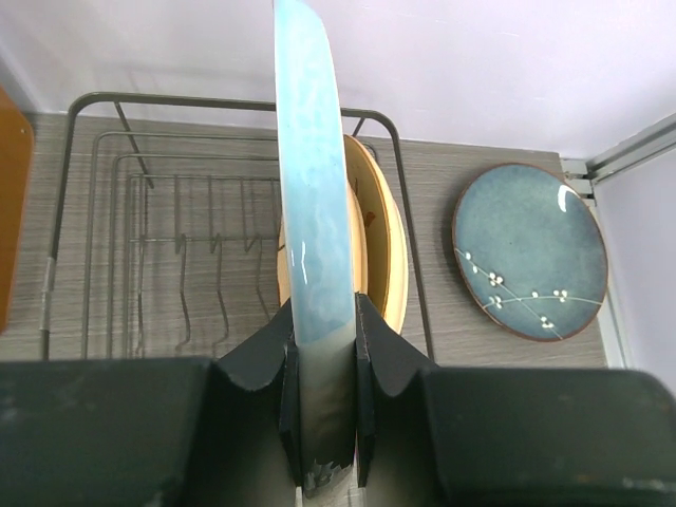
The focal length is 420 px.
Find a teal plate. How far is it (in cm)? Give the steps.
Location: (529, 248)
Edge pixels: (494, 167), (567, 337)
Size in the image = sqrt((567 - 494)^2 + (337 - 167)^2) = 185 px
Real size: about 21.0 cm
Depth = focal length * real size / size in the image = 420 * 21.0 / 185 = 47.7 cm
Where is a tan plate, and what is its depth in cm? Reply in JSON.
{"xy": [386, 238], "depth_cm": 22.8}
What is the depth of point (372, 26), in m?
0.325
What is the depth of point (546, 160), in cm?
54.9
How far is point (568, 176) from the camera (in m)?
0.580
